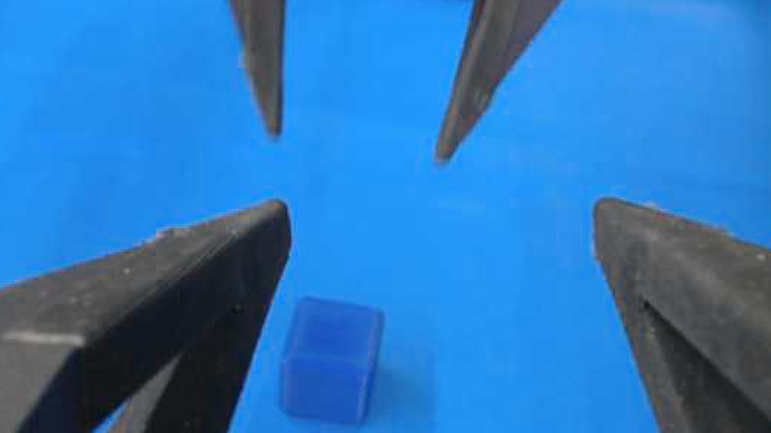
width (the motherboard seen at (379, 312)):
Not in frame
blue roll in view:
No
viewer distance to the block seen at (333, 360):
0.395m
